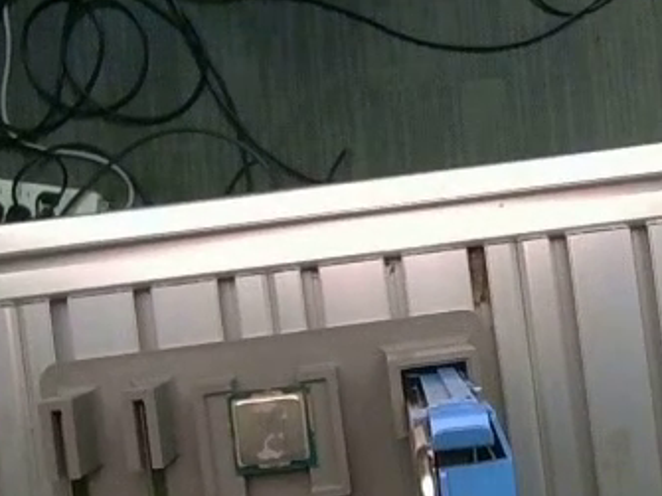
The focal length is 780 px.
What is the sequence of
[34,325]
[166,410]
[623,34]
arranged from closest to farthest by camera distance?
1. [166,410]
2. [34,325]
3. [623,34]

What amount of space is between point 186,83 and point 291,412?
3.146 ft

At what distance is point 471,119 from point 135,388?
36.69 inches

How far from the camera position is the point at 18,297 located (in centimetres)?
38.3

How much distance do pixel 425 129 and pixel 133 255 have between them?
87.0 cm

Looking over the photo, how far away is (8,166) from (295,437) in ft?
3.41

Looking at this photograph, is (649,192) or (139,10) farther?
(139,10)

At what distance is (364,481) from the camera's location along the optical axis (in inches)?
14.10

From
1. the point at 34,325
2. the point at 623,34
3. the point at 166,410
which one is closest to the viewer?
the point at 166,410

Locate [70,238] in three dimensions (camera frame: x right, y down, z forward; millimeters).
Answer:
(-121, -5, 382)

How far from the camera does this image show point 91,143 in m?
1.24

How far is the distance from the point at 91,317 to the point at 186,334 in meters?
0.04

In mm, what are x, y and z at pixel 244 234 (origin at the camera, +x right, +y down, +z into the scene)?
(-40, -6, 378)

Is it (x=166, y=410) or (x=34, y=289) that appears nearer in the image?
(x=166, y=410)

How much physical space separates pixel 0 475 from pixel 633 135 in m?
1.05

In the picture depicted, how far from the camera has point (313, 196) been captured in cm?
37.4

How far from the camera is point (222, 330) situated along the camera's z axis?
374 mm

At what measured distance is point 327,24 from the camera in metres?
1.22

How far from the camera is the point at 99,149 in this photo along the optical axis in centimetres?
123.9

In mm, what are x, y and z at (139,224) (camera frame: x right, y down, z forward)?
(-89, -11, 380)

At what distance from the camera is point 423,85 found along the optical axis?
120.0 centimetres

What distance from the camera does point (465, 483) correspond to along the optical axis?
8.19 inches

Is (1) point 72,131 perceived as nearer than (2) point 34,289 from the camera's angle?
No
